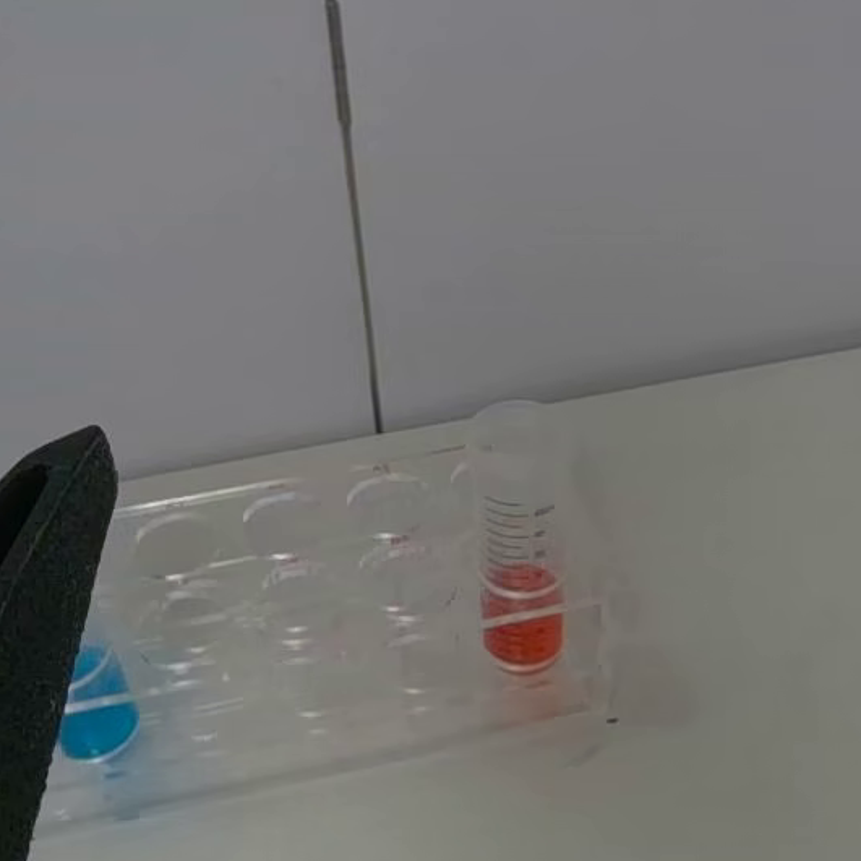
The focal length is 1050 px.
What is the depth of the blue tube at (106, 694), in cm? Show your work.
Physical size ~ 3.8 cm
Edges: (92, 763), (115, 653)
Size in pixels = sqrt((115 - 92)**2 + (763 - 653)**2) = 112 px
Distance from the camera = focal length * physical size / size in pixels = 1050 * 3.8 / 112 = 35.6 cm
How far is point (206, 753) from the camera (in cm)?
38.9
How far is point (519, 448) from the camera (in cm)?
31.2
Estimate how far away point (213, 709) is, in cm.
39.8
